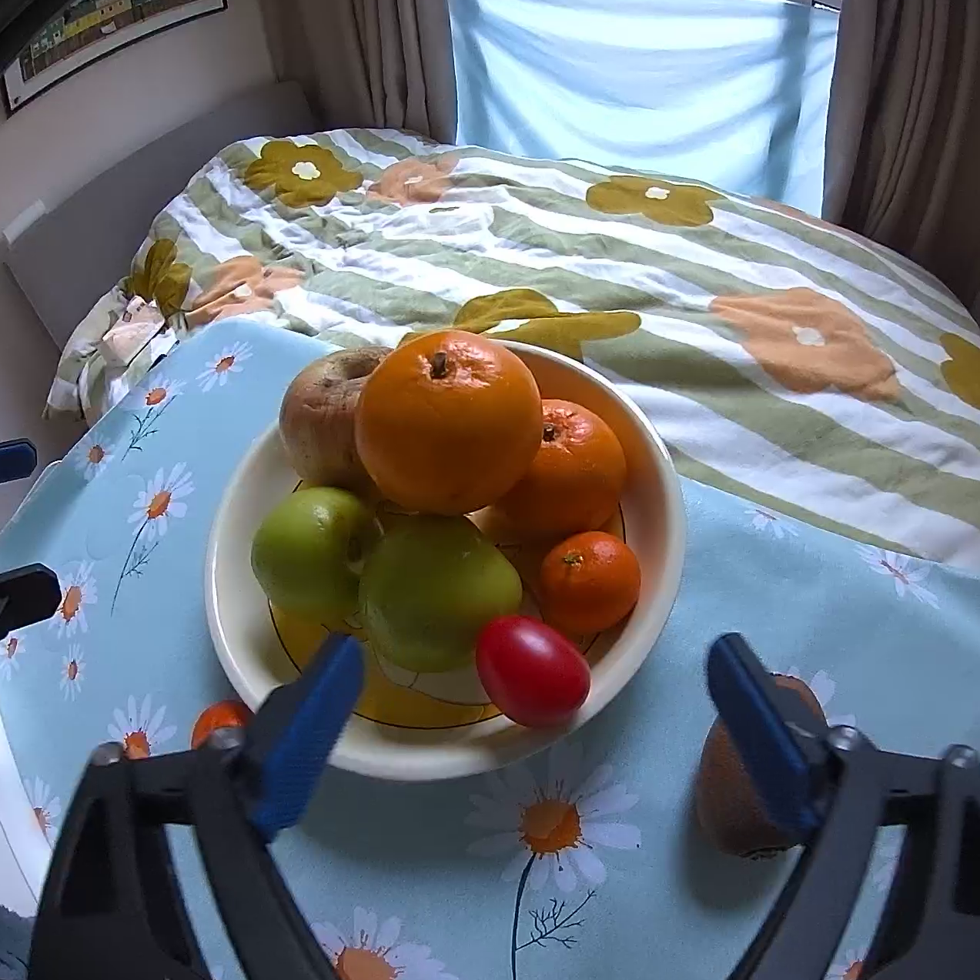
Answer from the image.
the red tomato @ 534,670-the cream bowl @ 653,480 closer to camera = the red tomato
breadth of the red tomato @ 534,670 = 1.4 in
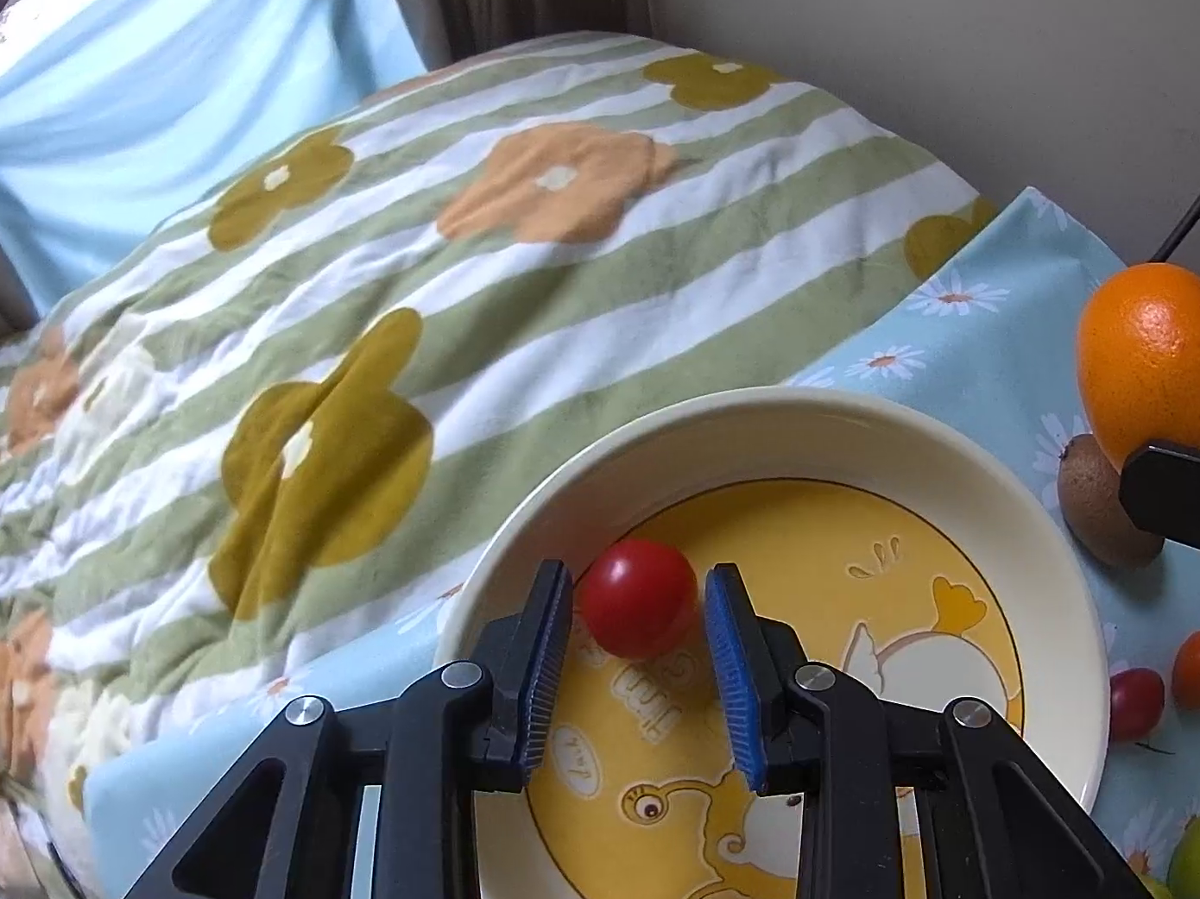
breadth of the red cherry tomato @ 641,608 = 1.3 in
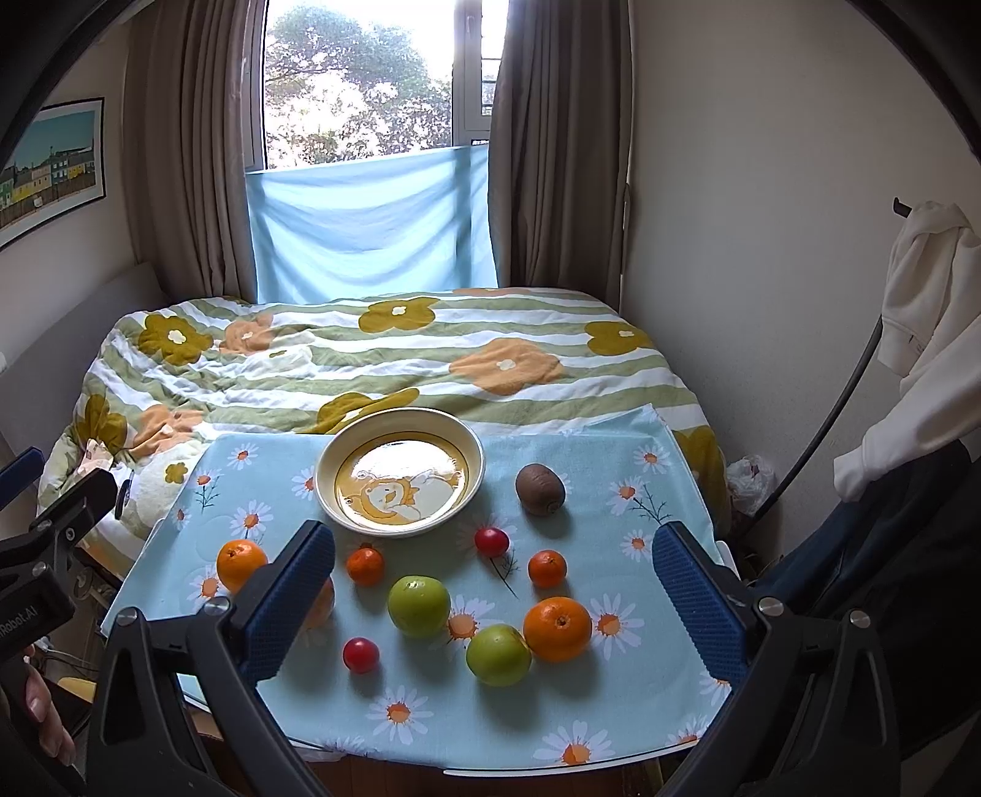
breadth of the brown kiwi @ 540,488 = 2.0 in
